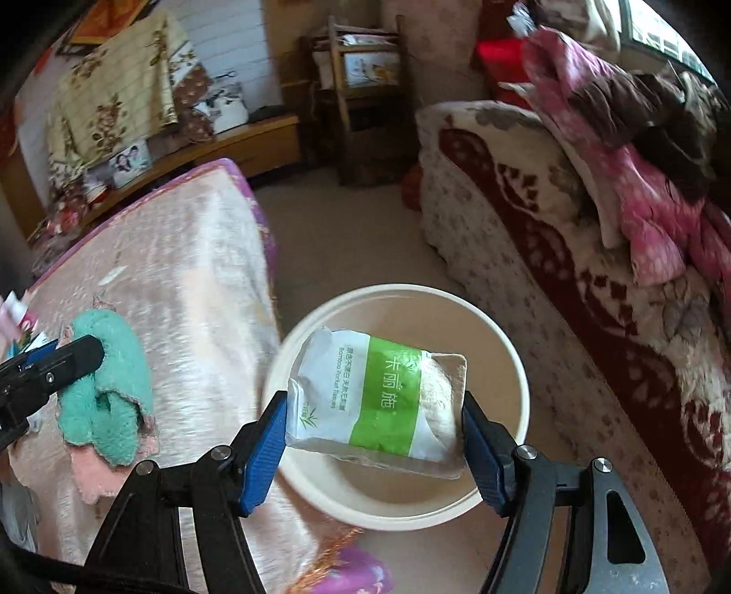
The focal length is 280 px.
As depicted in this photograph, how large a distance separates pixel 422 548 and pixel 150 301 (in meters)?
0.590

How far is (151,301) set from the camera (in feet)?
0.794

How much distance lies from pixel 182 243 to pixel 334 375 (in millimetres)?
333

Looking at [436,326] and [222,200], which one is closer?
[436,326]

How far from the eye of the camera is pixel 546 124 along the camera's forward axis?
34.8 cm

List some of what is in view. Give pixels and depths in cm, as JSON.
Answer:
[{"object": "tissue packet", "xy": [379, 397], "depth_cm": 10.7}, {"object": "bucket", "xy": [516, 366], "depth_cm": 25.4}]

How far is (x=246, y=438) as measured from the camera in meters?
0.079

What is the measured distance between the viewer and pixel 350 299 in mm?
326

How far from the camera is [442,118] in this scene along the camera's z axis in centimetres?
49.4

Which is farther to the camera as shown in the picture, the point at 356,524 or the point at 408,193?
the point at 408,193

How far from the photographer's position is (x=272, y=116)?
1150 millimetres

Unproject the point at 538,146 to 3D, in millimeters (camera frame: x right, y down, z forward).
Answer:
(305, -318, 361)

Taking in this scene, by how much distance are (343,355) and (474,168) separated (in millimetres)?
518

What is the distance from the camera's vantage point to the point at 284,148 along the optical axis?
1.156 m

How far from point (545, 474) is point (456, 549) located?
0.532 m

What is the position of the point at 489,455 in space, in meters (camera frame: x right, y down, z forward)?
(0.037, 0.040, 0.073)

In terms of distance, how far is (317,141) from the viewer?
4.490ft

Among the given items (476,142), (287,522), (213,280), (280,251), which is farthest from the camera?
(280,251)
